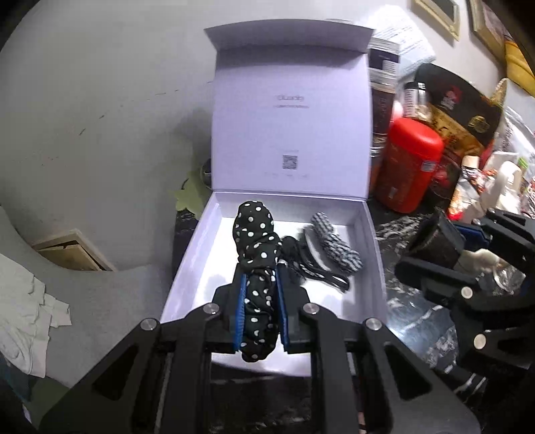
**Splitting the image with a vertical line between the black hair clip @ (x=314, y=264) and the red canister @ (x=408, y=167), is the red canister @ (x=408, y=167) in the left or right part?**
Right.

**If some code reports x(the black hair clip @ (x=314, y=264)) < x(the red canister @ (x=408, y=167)) for this photo, which way across the image, right or left, does its x-axis run?**
Right.

**Scanning the photo from its left edge to its right, does the centre come after or before the open lilac gift box @ (x=375, y=254)?**
Before.

**Would a gripper entering from the right border of the photo reach the open lilac gift box @ (x=375, y=254) sooner than one entering from the left border?**
Yes.

